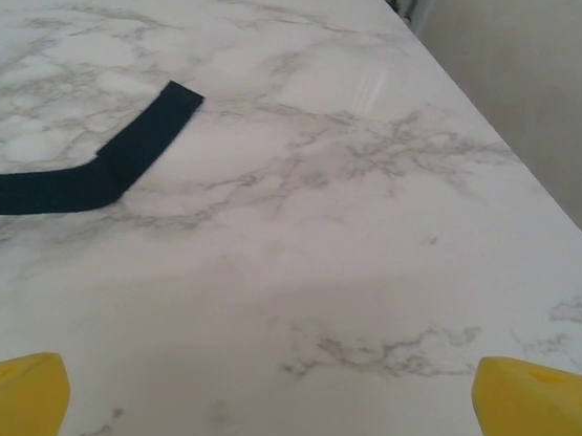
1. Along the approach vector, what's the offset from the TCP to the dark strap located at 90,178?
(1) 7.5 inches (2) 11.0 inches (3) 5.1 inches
3
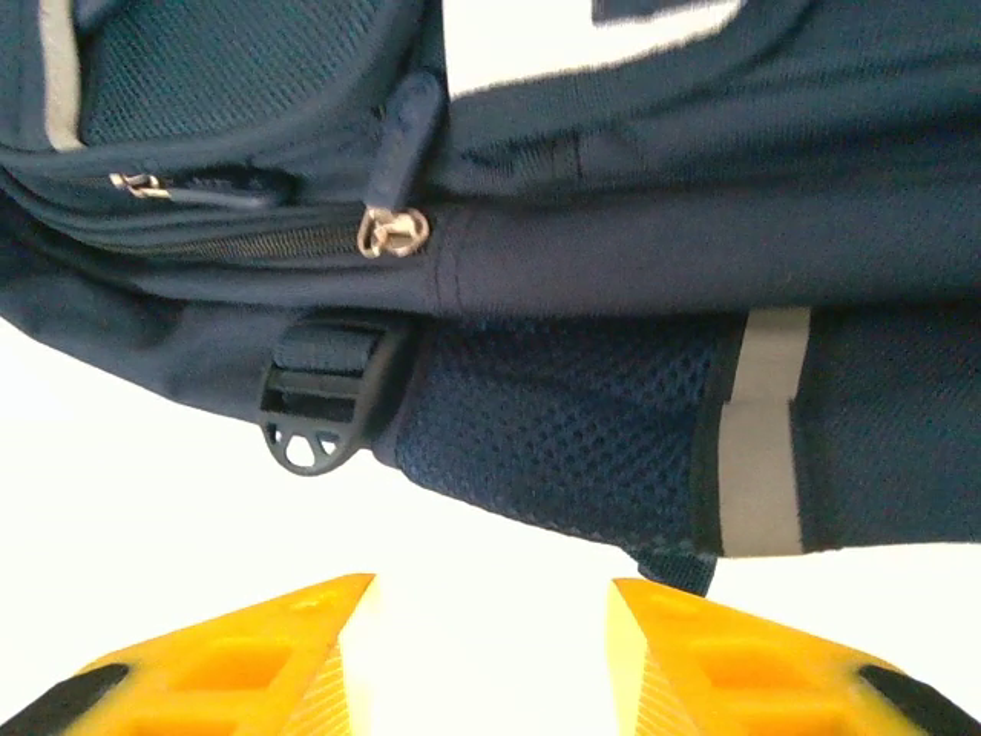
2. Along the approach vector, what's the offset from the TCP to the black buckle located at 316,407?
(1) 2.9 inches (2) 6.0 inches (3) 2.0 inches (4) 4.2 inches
3
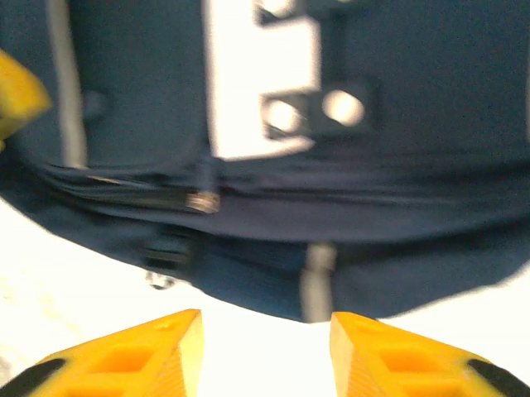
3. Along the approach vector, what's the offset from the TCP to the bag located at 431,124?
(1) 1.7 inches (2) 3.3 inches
2
